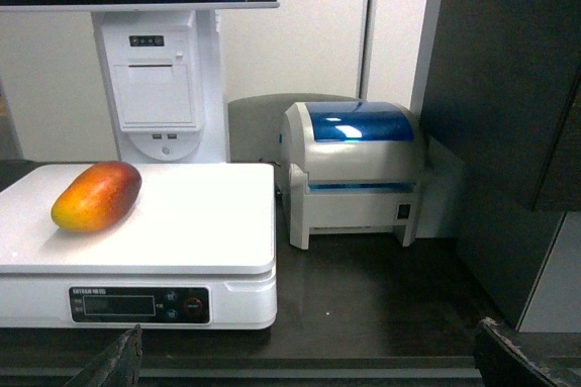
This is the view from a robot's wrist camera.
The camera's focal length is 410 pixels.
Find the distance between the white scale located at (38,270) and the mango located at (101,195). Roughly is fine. approximately 9 centimetres
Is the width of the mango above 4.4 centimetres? yes
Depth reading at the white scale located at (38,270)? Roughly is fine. approximately 37 centimetres
